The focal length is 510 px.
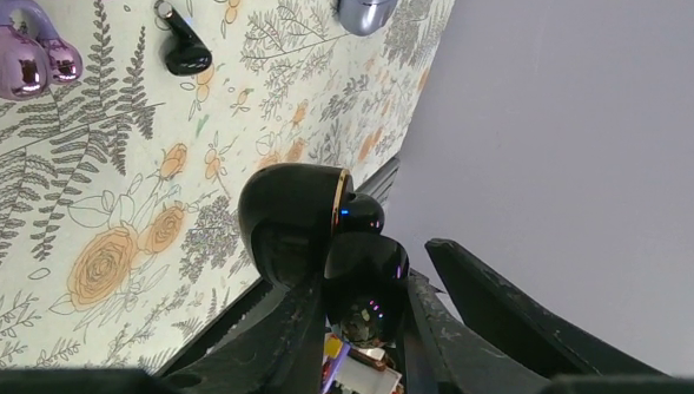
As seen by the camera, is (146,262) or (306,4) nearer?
(146,262)

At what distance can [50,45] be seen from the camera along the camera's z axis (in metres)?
0.152

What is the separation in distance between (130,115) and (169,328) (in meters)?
0.161

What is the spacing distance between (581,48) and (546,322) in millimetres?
676

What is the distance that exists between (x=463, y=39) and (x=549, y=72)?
137 mm

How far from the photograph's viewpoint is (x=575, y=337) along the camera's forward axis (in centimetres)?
15.0

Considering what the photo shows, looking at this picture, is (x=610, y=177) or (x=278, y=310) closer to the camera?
(x=278, y=310)

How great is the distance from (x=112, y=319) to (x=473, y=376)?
0.226m

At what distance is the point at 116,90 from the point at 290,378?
0.152 metres

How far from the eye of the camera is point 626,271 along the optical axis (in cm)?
80.1

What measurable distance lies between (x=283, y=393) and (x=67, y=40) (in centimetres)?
14.3

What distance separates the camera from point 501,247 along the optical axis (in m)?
0.863

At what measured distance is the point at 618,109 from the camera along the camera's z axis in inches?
28.54

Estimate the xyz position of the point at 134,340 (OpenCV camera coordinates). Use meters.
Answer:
(-0.117, 0.080, 0.282)

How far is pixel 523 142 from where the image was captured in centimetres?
78.9

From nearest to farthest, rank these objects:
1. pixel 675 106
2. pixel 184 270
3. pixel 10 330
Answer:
pixel 10 330, pixel 184 270, pixel 675 106

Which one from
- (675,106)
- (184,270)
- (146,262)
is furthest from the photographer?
(675,106)

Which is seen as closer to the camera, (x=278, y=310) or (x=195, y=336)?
(x=278, y=310)

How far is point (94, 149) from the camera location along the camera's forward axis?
0.639 feet

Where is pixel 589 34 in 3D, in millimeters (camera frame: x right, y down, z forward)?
(343, -228, 706)

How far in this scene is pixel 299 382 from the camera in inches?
3.52

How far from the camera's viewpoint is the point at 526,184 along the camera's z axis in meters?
0.810

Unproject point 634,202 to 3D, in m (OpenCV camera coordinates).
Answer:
(0.445, 0.008, 0.760)
